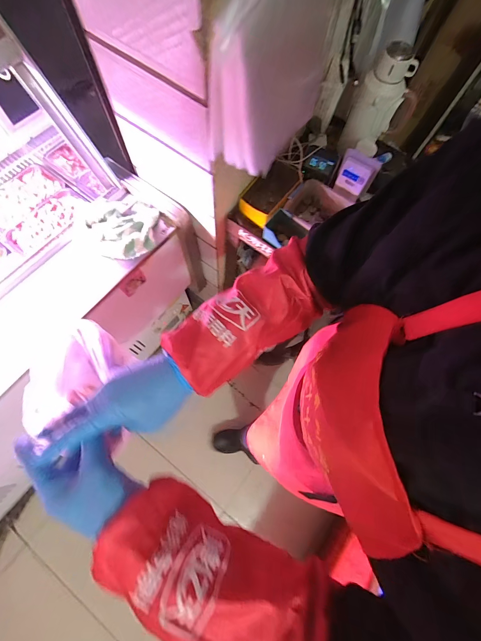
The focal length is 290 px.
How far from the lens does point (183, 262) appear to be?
0.996 meters

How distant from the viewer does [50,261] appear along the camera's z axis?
740mm

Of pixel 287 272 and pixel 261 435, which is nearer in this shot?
pixel 287 272

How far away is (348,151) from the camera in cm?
72.9

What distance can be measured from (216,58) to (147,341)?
1.068 metres

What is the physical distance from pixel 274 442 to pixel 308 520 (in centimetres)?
34.7

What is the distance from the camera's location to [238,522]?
49.08 inches

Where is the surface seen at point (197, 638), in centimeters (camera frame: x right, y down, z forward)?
(-3.6, 26.6, 24.3)

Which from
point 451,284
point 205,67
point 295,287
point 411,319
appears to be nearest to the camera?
point 451,284

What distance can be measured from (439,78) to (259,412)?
1.539 meters

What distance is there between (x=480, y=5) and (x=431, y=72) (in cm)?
19.3

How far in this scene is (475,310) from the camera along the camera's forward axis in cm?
19.2

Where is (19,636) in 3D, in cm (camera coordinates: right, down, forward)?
(-98.4, 140.2, 128.5)

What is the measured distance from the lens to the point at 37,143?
46.53 inches

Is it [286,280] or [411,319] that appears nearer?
[411,319]

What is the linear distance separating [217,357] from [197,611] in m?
0.221

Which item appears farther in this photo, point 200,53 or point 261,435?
point 261,435

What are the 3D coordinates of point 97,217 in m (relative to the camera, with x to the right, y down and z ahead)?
(-0.371, -0.267, 0.736)

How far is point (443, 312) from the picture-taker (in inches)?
8.35

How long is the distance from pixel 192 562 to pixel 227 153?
2.013 feet

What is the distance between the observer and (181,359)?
32.1 cm

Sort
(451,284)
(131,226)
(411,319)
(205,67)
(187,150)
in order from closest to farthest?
(451,284) → (411,319) → (205,67) → (187,150) → (131,226)

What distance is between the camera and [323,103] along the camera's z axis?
0.818 m
